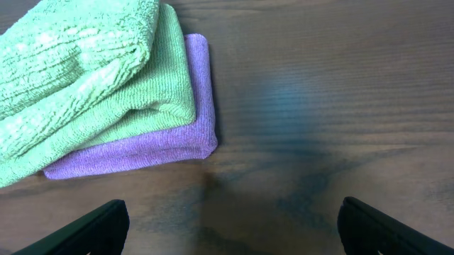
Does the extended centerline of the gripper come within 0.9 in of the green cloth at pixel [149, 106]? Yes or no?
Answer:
no
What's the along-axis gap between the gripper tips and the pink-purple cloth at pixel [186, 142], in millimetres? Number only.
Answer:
77
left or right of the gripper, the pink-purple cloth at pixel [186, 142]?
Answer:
left
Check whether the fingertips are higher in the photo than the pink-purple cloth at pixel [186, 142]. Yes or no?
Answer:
no
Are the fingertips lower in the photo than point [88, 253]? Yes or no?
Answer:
no
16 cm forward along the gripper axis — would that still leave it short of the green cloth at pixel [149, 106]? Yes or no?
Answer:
no
